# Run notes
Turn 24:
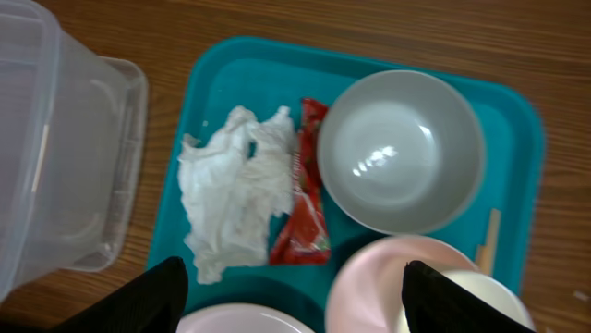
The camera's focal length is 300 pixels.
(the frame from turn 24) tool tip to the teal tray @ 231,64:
8.9 in
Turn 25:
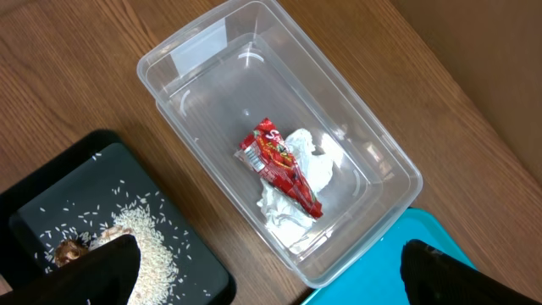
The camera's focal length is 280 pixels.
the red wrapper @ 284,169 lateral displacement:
Right 0.6 in
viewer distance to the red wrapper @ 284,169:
13.2 in
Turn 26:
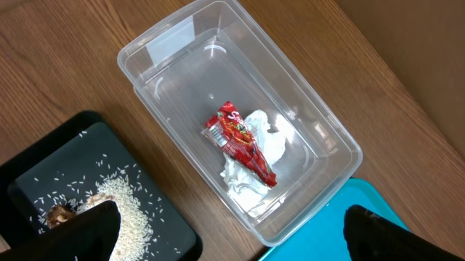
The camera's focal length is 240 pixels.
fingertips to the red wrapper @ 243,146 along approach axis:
8.7 in
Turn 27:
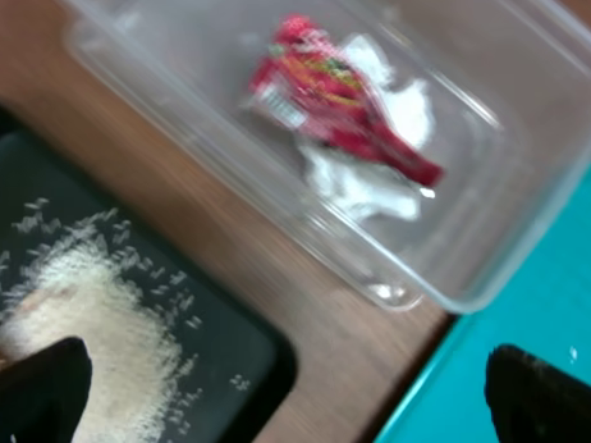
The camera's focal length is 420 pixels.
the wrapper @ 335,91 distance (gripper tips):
7.5 in
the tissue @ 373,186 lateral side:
Right
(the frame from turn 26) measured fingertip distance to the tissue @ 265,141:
11.2 in
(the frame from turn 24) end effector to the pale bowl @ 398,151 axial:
6.6 in
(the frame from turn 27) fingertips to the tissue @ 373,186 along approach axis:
6.9 in
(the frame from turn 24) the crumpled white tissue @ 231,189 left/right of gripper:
Left
